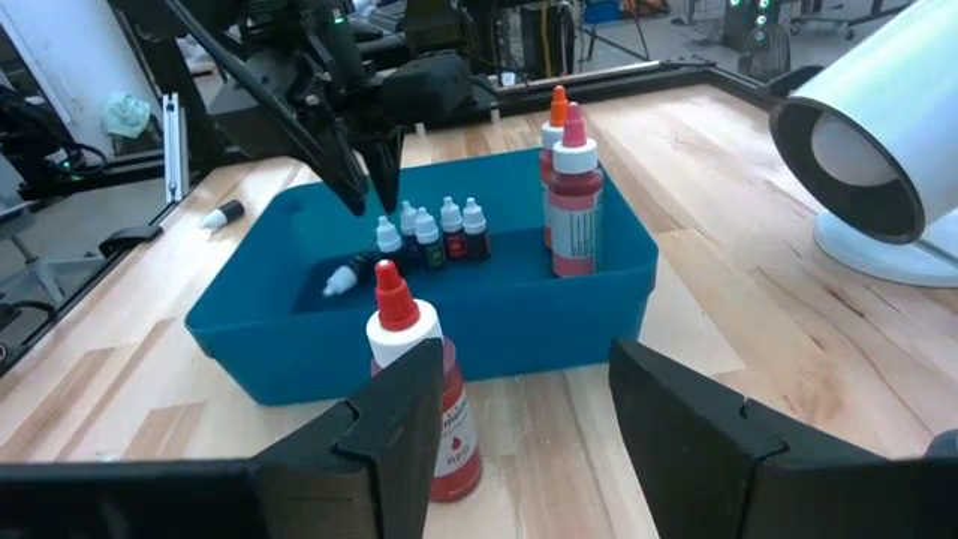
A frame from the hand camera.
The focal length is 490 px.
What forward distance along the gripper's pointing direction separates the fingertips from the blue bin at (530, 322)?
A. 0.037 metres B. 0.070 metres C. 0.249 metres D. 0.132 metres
D

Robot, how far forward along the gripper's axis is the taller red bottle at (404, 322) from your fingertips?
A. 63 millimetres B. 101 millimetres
A

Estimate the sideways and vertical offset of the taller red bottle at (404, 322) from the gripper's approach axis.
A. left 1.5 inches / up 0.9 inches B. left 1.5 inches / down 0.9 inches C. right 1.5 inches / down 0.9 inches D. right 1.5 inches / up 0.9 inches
B

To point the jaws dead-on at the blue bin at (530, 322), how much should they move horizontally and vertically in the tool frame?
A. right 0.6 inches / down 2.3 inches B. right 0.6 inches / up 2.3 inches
A

